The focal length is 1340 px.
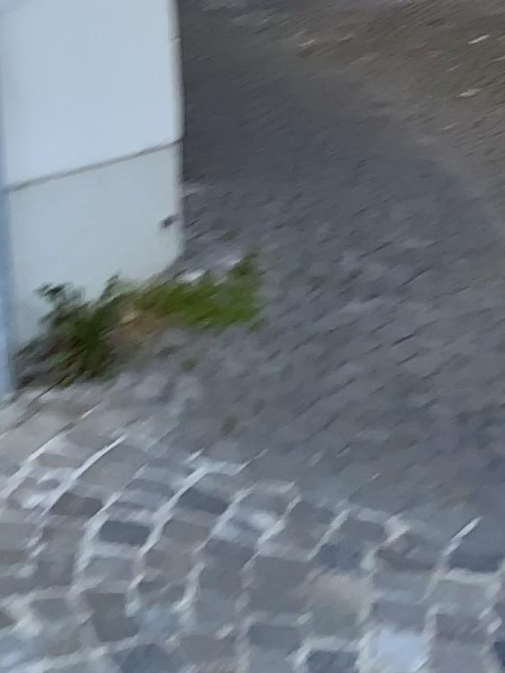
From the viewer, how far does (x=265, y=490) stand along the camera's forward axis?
8.87 feet

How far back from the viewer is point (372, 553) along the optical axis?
2.49 m

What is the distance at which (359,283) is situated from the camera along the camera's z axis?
374 centimetres

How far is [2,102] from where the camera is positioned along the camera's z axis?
10.0 feet

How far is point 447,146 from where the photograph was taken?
15.8ft

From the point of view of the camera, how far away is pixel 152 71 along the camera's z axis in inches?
137

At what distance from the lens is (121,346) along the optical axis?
3.31m

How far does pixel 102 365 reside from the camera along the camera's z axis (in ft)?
10.6

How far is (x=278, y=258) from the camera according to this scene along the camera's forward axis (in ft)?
12.8
